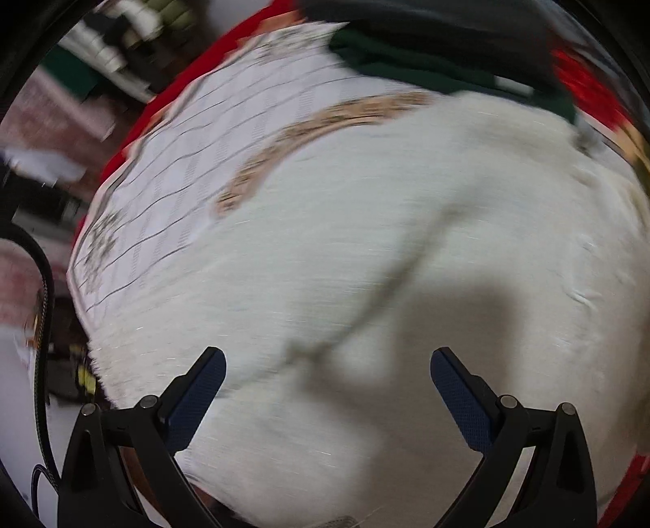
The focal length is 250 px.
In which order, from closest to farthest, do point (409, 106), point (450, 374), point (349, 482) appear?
point (450, 374) < point (349, 482) < point (409, 106)

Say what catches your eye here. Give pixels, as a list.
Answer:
- white fleece garment [366,264]

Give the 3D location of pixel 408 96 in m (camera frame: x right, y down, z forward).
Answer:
(0.102, -0.219, 0.237)

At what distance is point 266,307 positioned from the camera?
0.695 ft

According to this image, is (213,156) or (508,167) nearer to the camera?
(508,167)

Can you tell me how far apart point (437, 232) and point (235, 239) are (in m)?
0.193

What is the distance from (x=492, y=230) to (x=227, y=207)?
0.892 feet

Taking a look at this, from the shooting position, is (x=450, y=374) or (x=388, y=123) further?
(x=388, y=123)

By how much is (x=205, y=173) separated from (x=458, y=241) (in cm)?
30.4

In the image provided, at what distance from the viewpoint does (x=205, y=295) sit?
23.1cm

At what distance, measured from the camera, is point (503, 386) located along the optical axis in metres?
0.152

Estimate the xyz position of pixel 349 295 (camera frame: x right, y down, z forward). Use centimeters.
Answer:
(1.9, 1.8, 19.9)

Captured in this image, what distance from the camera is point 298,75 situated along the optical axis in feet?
0.966

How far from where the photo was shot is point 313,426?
181 mm

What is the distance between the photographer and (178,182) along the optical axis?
11.41 inches

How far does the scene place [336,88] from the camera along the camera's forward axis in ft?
0.881

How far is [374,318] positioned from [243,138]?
0.902 feet

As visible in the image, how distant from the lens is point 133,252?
0.278 metres
